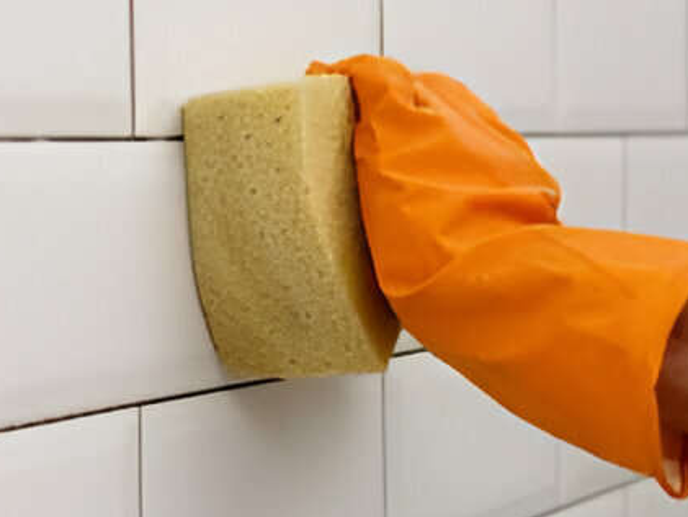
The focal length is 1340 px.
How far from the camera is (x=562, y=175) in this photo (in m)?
0.98

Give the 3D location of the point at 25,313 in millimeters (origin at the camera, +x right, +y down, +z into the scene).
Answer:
(-145, 25, 596)

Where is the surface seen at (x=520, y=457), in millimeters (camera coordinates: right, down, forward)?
(120, 138, 951)

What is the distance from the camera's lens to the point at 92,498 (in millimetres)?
629

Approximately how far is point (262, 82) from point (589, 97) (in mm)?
359

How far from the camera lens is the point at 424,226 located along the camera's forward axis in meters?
0.62

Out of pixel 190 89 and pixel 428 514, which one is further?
pixel 428 514

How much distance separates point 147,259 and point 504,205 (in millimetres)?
173

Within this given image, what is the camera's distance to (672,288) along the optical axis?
0.58 meters

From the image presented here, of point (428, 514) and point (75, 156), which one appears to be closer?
point (75, 156)

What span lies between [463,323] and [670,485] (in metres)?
0.11

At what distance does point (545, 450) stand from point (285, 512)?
0.29 meters

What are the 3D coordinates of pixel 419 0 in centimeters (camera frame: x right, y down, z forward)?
(4, -16, 85)

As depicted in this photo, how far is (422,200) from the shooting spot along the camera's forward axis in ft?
2.03

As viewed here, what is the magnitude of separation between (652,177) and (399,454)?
0.37 metres

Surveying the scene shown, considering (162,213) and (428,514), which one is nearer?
(162,213)

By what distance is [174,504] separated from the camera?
2.22ft

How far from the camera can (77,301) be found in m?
0.62

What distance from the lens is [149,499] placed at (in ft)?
2.17

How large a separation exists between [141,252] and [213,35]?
124mm

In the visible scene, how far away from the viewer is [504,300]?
61 cm
